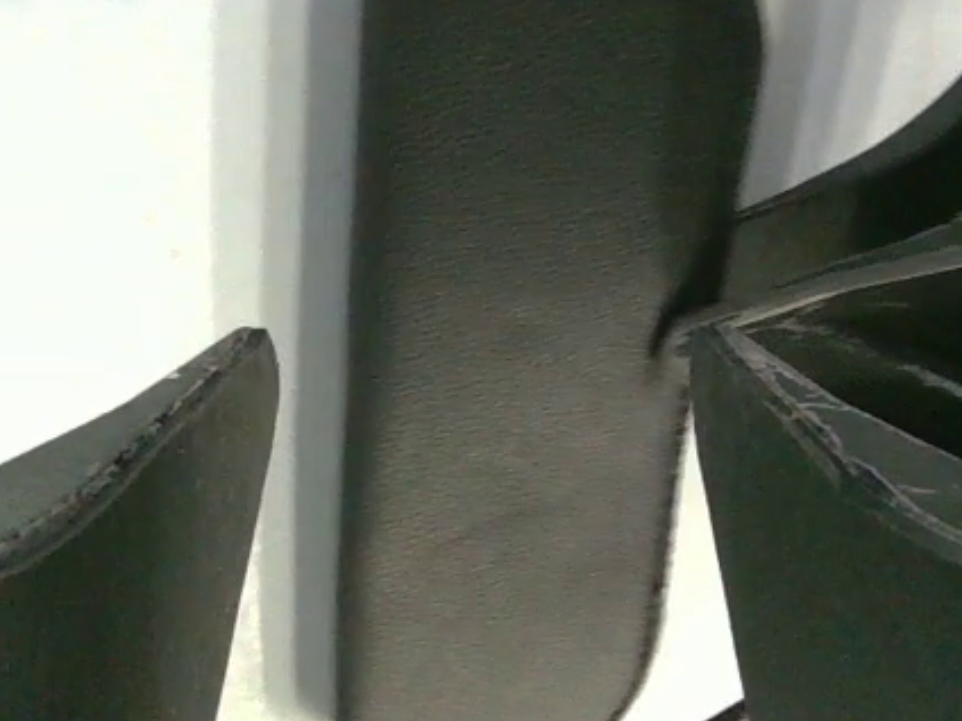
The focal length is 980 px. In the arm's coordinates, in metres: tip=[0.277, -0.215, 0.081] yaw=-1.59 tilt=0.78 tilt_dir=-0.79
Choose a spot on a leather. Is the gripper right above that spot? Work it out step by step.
Leather: at (561, 28)
Going straight down, the gripper lands at: (290, 223)
Offset right in the picture ~ 0.048 m
Offset up in the picture ~ 0.040 m
Picture right, in the arm's axes = (cos(yaw), sin(yaw)) = (cos(-1.59), sin(-1.59)) = (-0.019, -1.000)
Picture up, in the arm's axes = (-sin(yaw), cos(yaw)) = (1.000, -0.019)
Move = offset right * picture right + offset up * picture up = 0.048 * (-0.019, -1.000) + 0.040 * (1.000, -0.019) = (0.039, -0.049) m
Target = tip + move = (0.277, -0.215) + (0.039, -0.049) = (0.316, -0.264) m
Distance to move = sqrt(0.039**2 + (-0.049)**2) = 0.063 m
Lined up (within 0.02 m)? 0.063 >= 0.02, so no
